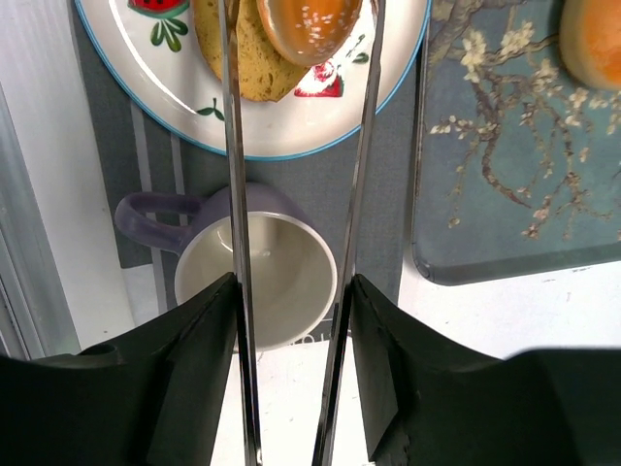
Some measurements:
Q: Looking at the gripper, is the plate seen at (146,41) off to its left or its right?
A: left
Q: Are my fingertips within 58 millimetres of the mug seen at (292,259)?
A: no
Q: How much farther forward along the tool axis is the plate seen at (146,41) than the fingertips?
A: 149 millimetres
